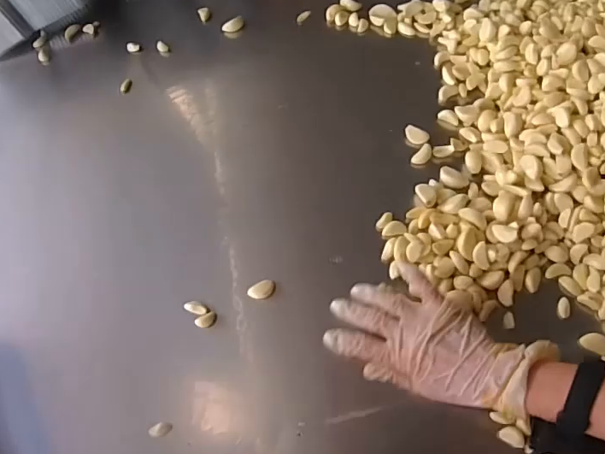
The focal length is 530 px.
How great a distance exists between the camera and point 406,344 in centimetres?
45.6

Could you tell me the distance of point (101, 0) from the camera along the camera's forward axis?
0.83 metres

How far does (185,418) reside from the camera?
1195 mm

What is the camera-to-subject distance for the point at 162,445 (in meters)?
1.09

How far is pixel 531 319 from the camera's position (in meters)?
0.49

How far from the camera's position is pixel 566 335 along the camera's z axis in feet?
1.57

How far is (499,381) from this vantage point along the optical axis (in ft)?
1.32

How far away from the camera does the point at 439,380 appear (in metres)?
0.44
